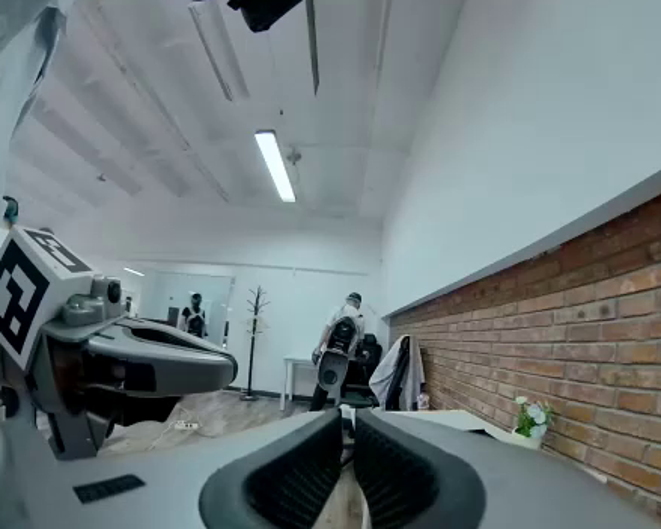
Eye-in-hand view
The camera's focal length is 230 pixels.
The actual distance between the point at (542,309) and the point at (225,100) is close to 122.2 inches.
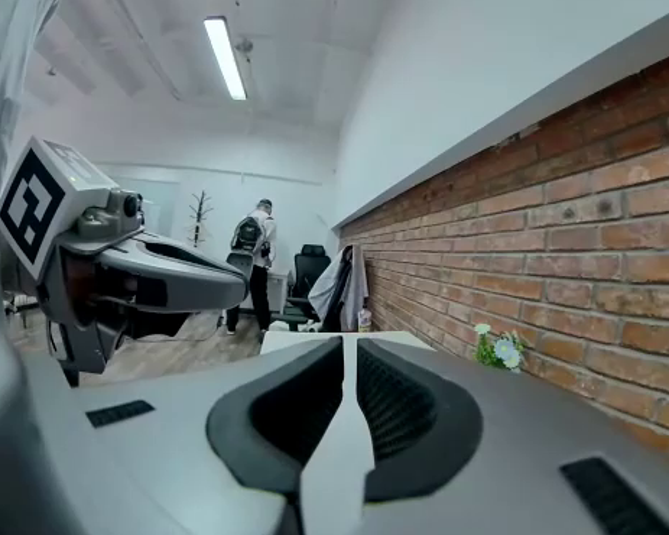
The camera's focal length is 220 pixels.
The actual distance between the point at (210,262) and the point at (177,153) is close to 154.7 inches.
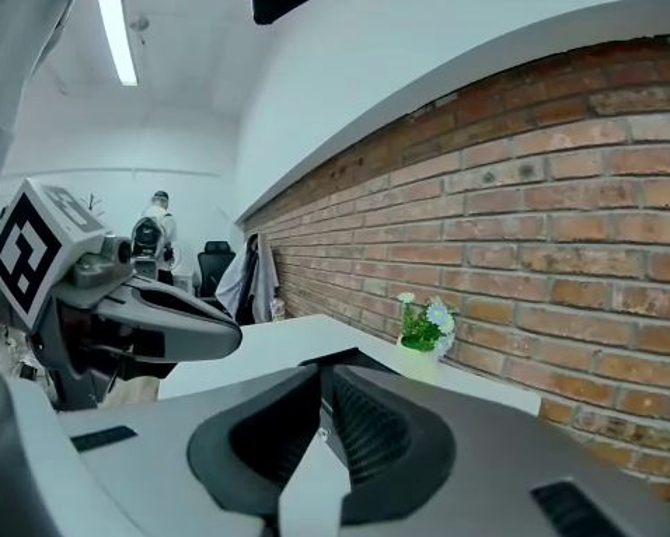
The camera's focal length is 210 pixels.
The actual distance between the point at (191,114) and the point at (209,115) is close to 10.8 inches.
